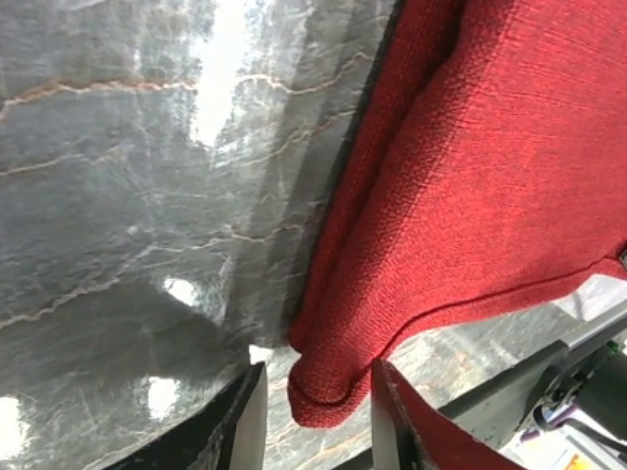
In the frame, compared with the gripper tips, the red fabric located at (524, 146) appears higher.
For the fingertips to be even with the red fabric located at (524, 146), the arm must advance 5.6 cm.
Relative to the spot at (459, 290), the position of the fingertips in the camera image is lower.
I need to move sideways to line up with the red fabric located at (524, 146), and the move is 5.9 cm to the right.
